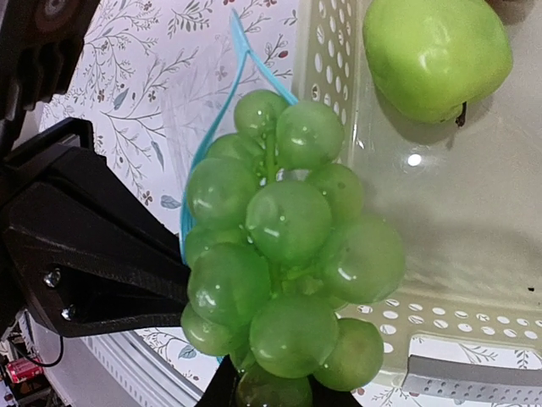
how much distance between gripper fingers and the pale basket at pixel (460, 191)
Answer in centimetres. 14.2
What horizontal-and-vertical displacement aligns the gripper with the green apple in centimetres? 6.5 right / 10.1 up
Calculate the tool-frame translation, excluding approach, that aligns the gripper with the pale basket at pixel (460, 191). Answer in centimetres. 11.5 right / 2.8 up
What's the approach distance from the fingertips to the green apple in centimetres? 4.6
